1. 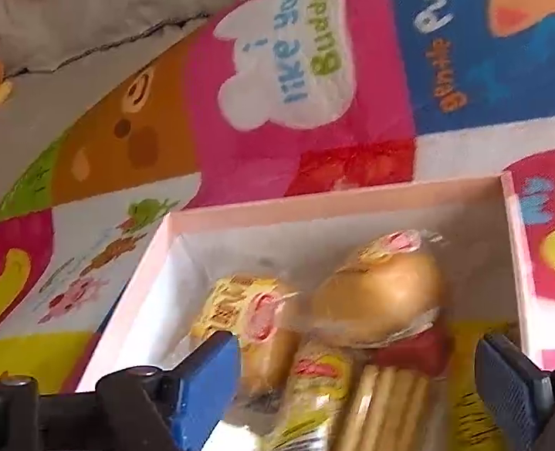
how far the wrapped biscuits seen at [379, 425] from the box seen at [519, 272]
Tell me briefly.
Best guess: 3.5 inches.
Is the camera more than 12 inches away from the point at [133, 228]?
Yes
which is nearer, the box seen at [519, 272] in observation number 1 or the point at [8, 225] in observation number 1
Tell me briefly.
The box seen at [519, 272] in observation number 1 is closer to the camera.
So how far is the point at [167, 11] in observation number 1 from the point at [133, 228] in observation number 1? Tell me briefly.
It comes to 32.2 inches.
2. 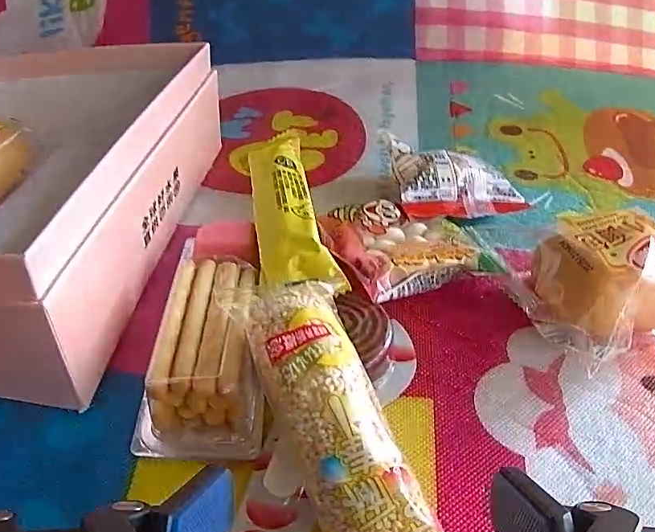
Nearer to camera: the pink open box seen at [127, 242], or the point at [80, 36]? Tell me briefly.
the pink open box seen at [127, 242]
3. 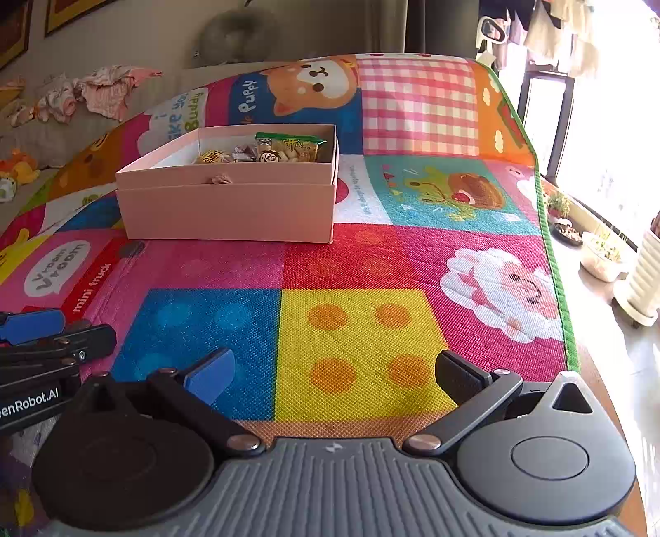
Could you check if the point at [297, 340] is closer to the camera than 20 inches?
Yes
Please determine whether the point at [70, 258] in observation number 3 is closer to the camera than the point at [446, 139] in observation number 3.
Yes
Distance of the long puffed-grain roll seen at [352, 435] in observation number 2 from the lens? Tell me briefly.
Close to 6.3 inches.
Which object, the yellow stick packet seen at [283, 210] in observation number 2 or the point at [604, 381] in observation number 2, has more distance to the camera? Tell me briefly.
The yellow stick packet seen at [283, 210] in observation number 2 is farther.
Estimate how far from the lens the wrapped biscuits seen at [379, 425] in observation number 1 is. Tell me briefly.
Approximately 9.3 inches.
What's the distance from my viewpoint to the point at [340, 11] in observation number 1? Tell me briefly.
About 16.8 inches from the camera.
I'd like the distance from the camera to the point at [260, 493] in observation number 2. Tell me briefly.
The depth is 6.9 inches.
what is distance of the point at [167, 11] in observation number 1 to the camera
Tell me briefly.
The point at [167, 11] in observation number 1 sits about 46.8 inches away.
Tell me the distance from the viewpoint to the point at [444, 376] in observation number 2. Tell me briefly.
8.6 inches from the camera.
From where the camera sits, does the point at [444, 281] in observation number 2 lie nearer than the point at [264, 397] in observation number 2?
No
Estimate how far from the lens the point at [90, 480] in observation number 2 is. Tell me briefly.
Estimated at 7.0 inches.
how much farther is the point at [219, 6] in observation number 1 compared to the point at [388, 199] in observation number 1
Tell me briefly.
Around 33.0 inches deeper.
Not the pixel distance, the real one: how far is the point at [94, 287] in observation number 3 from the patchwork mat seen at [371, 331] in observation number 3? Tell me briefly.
approx 8.5 inches
